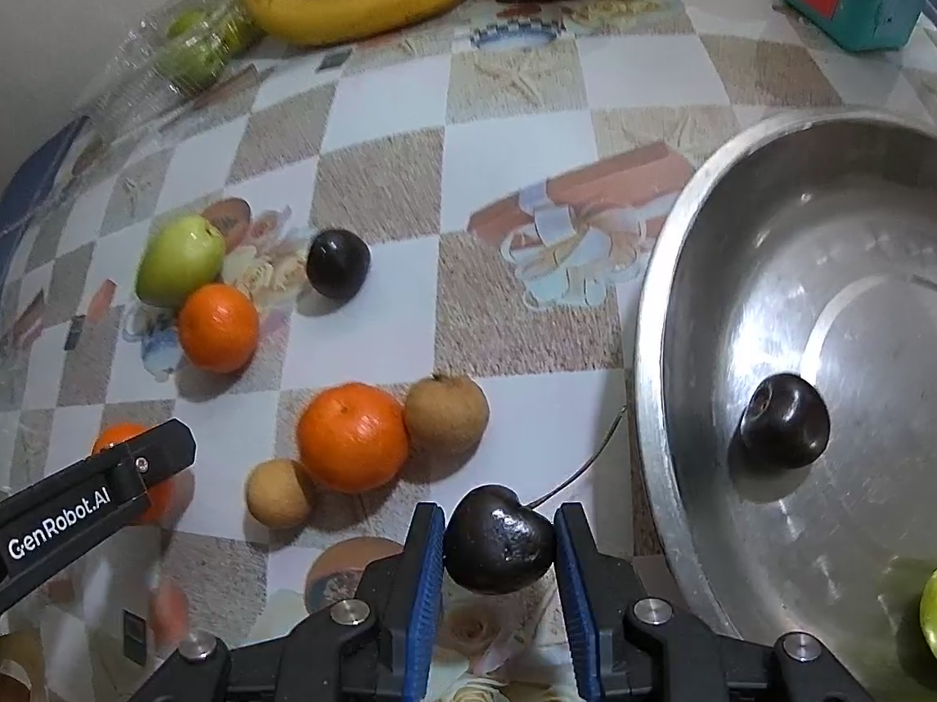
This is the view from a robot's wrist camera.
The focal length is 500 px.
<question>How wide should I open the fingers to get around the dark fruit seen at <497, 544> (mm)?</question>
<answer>~26 millimeters</answer>
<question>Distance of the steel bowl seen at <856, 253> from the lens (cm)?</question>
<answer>~15.6 centimeters</answer>
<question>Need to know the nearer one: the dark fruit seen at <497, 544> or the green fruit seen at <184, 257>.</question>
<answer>The dark fruit</answer>
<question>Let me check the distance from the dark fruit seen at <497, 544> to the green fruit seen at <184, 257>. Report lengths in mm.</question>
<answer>~192 millimeters</answer>
